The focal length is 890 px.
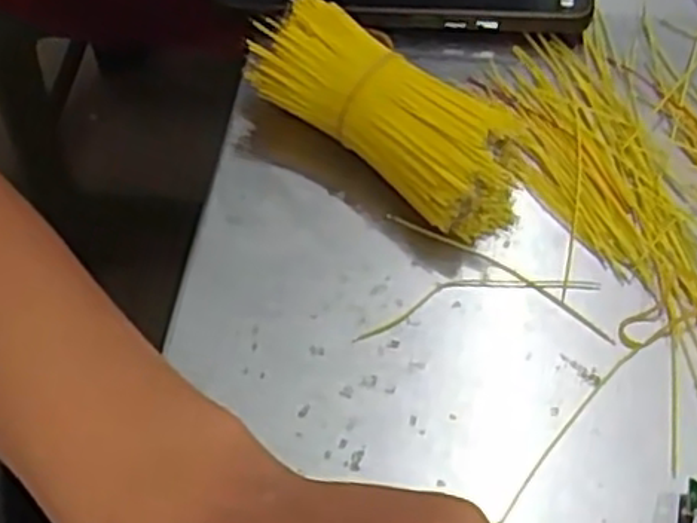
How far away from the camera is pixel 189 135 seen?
1430 millimetres

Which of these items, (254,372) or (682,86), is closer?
(254,372)

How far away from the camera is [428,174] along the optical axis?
31.4 cm

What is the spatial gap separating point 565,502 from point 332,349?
95 millimetres

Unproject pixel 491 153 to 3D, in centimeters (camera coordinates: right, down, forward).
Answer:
(5.0, -3.8, 31.2)

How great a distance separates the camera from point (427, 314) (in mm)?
321

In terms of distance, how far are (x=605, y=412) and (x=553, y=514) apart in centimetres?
4.0

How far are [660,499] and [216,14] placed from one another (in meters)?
0.67

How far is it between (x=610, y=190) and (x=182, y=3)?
599 millimetres

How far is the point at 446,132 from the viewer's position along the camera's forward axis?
12.42 inches

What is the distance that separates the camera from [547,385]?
0.30 metres

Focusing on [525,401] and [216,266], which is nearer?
[525,401]

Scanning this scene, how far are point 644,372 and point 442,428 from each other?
7.5cm

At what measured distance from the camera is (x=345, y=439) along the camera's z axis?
0.30 metres

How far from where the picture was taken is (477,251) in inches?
13.26

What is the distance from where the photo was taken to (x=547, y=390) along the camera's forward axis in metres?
0.30

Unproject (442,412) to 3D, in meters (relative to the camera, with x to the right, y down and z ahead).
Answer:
(0.032, 0.051, 0.302)

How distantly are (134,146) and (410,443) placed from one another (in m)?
1.25

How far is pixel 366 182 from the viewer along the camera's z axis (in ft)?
1.15

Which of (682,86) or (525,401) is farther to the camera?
(682,86)

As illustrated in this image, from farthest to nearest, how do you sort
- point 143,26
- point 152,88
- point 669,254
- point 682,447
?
point 152,88, point 143,26, point 669,254, point 682,447

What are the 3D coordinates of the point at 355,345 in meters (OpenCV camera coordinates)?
(0.003, 0.030, 0.317)

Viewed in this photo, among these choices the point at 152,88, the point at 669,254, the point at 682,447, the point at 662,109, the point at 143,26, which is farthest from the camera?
the point at 152,88
